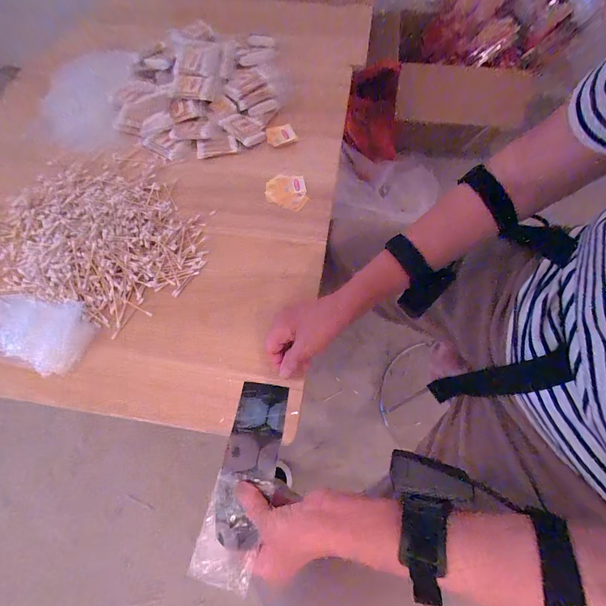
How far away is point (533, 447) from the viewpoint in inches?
13.19

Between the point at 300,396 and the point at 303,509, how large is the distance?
128mm

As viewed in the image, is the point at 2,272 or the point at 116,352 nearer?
the point at 116,352

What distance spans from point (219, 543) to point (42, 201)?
596 mm

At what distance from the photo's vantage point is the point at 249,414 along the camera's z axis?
0.399 metres

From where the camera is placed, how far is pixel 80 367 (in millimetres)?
438

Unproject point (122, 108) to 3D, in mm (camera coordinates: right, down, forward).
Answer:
(-364, -392, 641)

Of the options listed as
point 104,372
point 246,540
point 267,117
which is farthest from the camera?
point 267,117

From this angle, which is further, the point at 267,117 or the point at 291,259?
the point at 267,117

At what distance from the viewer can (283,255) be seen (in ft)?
1.648

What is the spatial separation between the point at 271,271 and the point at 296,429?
0.751ft

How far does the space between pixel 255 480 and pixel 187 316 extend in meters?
0.237

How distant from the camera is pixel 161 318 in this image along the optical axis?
0.460 meters

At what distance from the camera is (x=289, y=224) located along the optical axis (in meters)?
0.531

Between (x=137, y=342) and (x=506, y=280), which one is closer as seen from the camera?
(x=506, y=280)

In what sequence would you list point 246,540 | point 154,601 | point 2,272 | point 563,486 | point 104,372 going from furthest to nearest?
point 154,601 → point 2,272 → point 104,372 → point 246,540 → point 563,486

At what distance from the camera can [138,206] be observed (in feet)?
1.713

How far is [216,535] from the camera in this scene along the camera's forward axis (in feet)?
1.126

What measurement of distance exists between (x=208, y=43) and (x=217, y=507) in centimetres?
77.2

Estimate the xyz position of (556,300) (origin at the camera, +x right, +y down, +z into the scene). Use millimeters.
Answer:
(251, -2, 316)

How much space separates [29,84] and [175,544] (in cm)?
109.4

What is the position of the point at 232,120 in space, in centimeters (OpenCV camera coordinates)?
(-12.9, -33.5, 58.4)

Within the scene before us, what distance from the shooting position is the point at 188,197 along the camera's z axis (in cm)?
55.5
